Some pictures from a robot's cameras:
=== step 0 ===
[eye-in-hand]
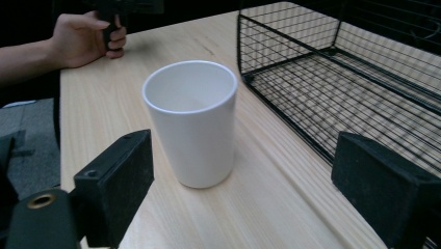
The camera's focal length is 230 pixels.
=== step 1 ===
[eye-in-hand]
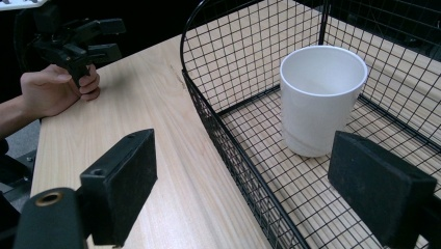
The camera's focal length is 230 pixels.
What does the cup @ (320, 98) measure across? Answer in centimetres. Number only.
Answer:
6.6
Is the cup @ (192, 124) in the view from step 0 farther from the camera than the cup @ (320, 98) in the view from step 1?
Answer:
no
